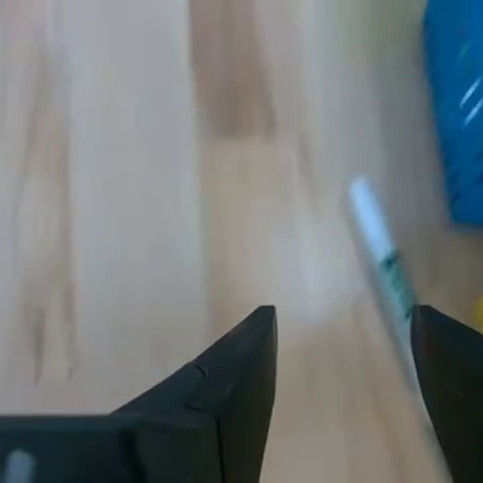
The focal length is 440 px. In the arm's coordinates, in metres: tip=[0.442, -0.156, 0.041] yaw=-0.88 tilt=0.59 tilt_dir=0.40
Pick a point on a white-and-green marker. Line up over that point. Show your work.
White-and-green marker: pixel (379, 263)
Where the gripper would land: (305, 325)
Gap right in the image ~ 0.027 m
Gap up in the image ~ 0.023 m
Image right, in the arm's axes = (cos(yaw), sin(yaw)) = (cos(-0.88), sin(-0.88)) = (0.637, -0.771)
Image up, in the arm's axes = (-sin(yaw), cos(yaw)) = (0.771, 0.637)
Move = gap right * image right + gap up * image up = 0.027 * (0.637, -0.771) + 0.023 * (0.771, 0.637) = (0.035, -0.006) m
New position = tip + move = (0.442, -0.156) + (0.035, -0.006) = (0.477, -0.162) m
Length of the move = sqrt(0.035**2 + (-0.006)**2) = 0.036 m
Lined up before the move (within 0.02 m)? 0.036 >= 0.02, so no
